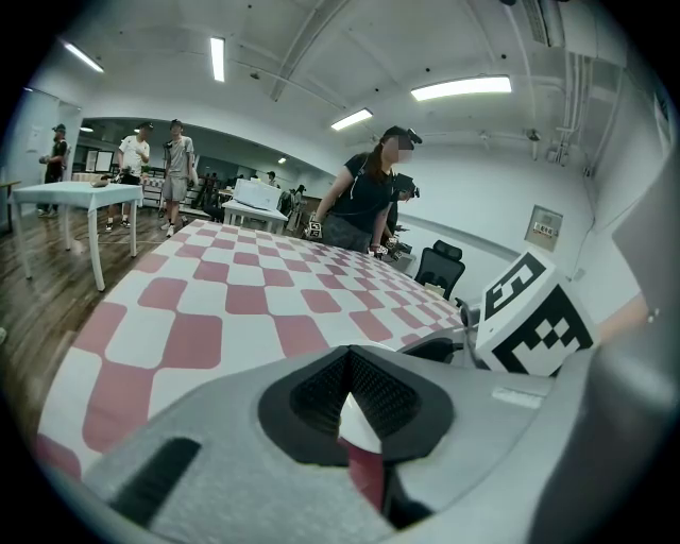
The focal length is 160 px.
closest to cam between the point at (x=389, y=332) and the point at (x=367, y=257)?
The point at (x=389, y=332)
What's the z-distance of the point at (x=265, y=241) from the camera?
About 543 mm
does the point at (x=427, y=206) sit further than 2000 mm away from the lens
Yes
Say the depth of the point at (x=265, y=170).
About 4139 mm
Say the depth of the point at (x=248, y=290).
About 259 mm
